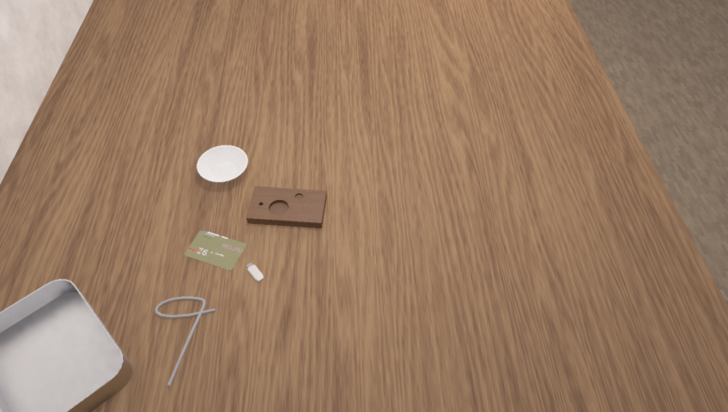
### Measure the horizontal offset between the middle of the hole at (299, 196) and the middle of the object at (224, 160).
approx. 15.7 centimetres

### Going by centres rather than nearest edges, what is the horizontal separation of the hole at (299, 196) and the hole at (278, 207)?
approx. 4.0 centimetres

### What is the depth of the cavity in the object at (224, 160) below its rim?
approx. 2.1 centimetres

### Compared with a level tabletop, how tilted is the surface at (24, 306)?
approx. 90°

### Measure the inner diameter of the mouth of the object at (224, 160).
approx. 8.4 centimetres

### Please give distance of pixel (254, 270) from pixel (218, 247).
approx. 8.0 centimetres

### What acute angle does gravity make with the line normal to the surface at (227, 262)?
approx. 0°

